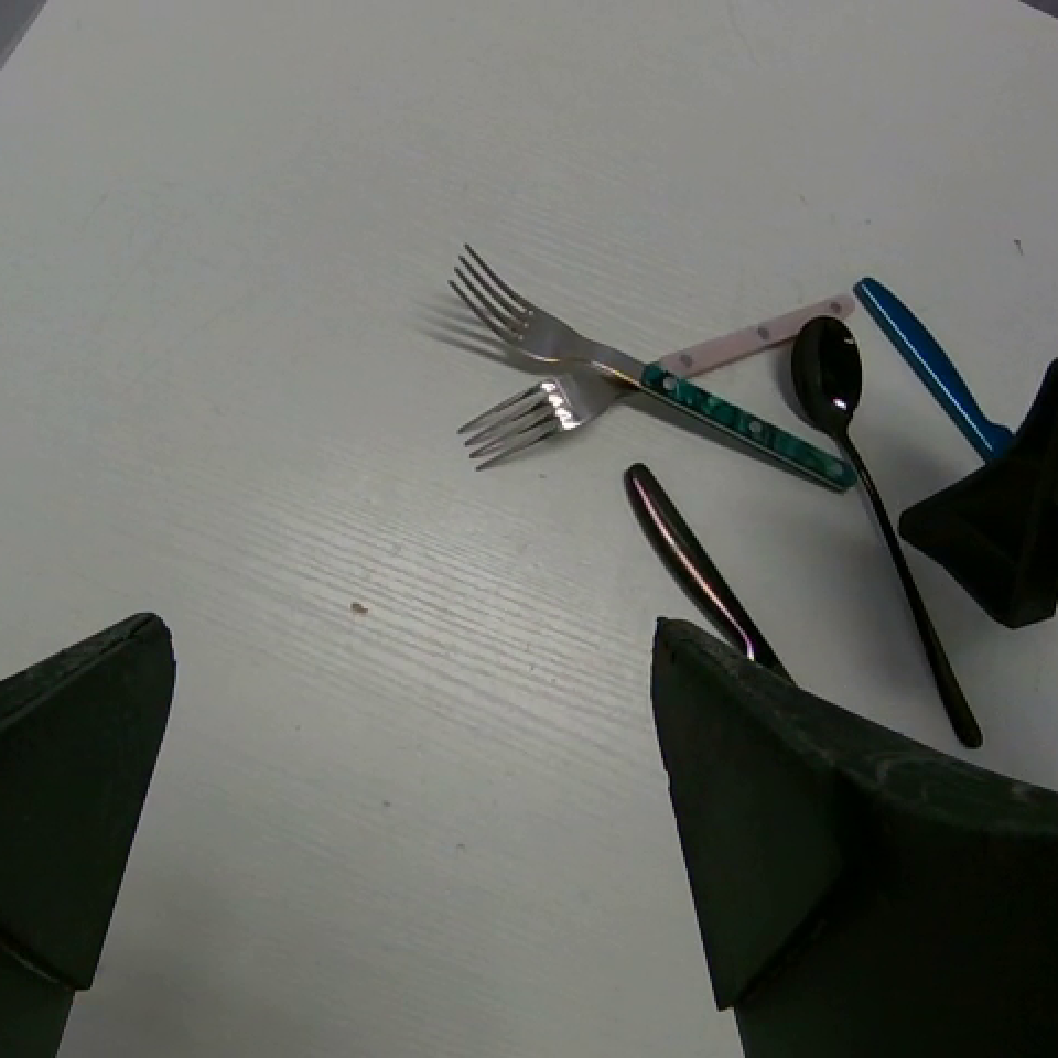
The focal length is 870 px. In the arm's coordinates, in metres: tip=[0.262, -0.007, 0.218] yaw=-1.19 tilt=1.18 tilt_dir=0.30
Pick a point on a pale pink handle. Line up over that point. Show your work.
Pale pink handle: at (724, 351)
Where the gripper would land: (331, 724)
Gap right in the picture ≈ 0.177 m
Gap up in the picture ≈ 0.174 m
Picture right, in the arm's axes = (cos(yaw), sin(yaw)) = (cos(-1.19), sin(-1.19)) = (0.372, -0.928)
Picture up, in the arm's axes = (-sin(yaw), cos(yaw)) = (0.928, 0.372)
Move = gap right * picture right + gap up * picture up = 0.177 * (0.372, -0.928) + 0.174 * (0.928, 0.372) = (0.227, -0.100) m
Target = tip + move = (0.262, -0.007) + (0.227, -0.100) = (0.489, -0.107) m
Distance to move = sqrt(0.227^2 + (-0.100)^2) = 0.248 m
Lined up before moving (within 0.02 m)? 0.248 >= 0.02, so no
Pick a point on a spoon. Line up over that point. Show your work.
Spoon: at (825, 362)
Where the gripper would land: (331, 724)
Gap right in the picture ≈ 0.222 m
Gap up in the picture ≈ 0.167 m
Picture right, in the arm's axes = (cos(yaw), sin(yaw)) = (cos(-1.19), sin(-1.19)) = (0.372, -0.928)
Picture up, in the arm's axes = (-sin(yaw), cos(yaw)) = (0.928, 0.372)
Move = gap right * picture right + gap up * picture up = 0.222 * (0.372, -0.928) + 0.167 * (0.928, 0.372) = (0.238, -0.144) m
Target = tip + move = (0.262, -0.007) + (0.238, -0.144) = (0.500, -0.151) m
Distance to move = sqrt(0.238^2 + (-0.144)^2) = 0.278 m
Lined up before moving (within 0.02 m)? 0.278 >= 0.02, so no
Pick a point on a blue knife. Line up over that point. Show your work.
Blue knife: at (924, 353)
Where the gripper would land: (331, 724)
Gap right in the picture ≈ 0.288 m
Gap up in the picture ≈ 0.184 m
Picture right, in the arm's axes = (cos(yaw), sin(yaw)) = (cos(-1.19), sin(-1.19)) = (0.372, -0.928)
Picture up, in the arm's axes = (-sin(yaw), cos(yaw)) = (0.928, 0.372)
Move = gap right * picture right + gap up * picture up = 0.288 * (0.372, -0.928) + 0.184 * (0.928, 0.372) = (0.278, -0.199) m
Target = tip + move = (0.262, -0.007) + (0.278, -0.199) = (0.540, -0.206) m
Distance to move = sqrt(0.278^2 + (-0.199)^2) = 0.342 m
Lined up before moving (within 0.02 m)? 0.342 >= 0.02, so no
